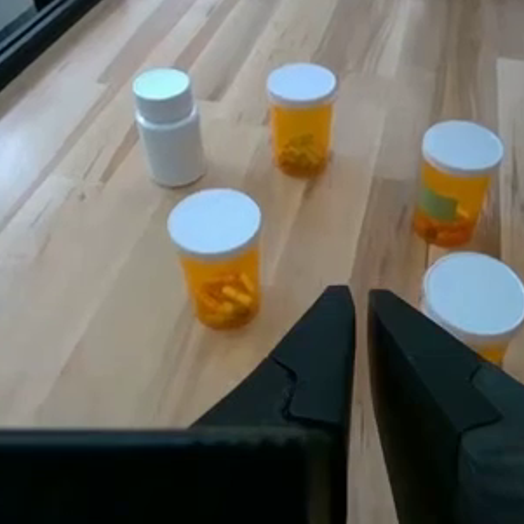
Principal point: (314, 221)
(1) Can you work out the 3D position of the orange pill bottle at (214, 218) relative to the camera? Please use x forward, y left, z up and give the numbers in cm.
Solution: [27.3, 4.8, 0.1]
